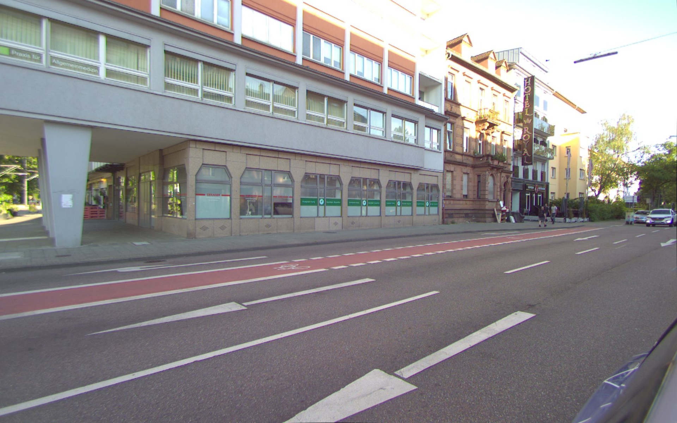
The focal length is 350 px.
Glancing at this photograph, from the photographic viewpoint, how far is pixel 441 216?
88.7ft

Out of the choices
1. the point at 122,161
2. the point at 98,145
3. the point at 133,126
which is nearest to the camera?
the point at 133,126

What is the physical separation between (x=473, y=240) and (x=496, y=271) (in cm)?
796

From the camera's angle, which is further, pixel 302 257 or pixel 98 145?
pixel 98 145

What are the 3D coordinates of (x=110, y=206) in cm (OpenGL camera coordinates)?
(-1907, 9, -2980)

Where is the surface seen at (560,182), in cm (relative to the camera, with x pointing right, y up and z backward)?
(2958, 317, -4569)

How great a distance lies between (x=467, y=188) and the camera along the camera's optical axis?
1188 inches

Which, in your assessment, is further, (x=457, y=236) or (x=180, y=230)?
(x=457, y=236)

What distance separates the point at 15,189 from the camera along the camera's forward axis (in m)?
69.8

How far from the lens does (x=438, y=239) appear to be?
16.6 m

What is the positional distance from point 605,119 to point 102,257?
185ft

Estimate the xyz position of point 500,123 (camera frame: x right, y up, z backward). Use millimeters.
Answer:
(16099, 7760, -33812)

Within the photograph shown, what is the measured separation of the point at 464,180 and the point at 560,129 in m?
24.9

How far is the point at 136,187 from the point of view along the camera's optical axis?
20577mm

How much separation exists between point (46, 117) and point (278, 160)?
8.87 m

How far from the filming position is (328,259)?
1026 cm

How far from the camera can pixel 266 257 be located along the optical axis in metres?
10.6

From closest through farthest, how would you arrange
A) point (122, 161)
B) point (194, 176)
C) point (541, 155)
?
point (194, 176) → point (122, 161) → point (541, 155)

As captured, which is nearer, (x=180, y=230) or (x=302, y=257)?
(x=302, y=257)

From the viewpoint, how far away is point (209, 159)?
15.0 m

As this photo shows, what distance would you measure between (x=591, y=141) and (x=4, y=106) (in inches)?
2451

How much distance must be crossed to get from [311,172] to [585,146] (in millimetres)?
45095

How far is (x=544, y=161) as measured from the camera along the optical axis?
4218 centimetres
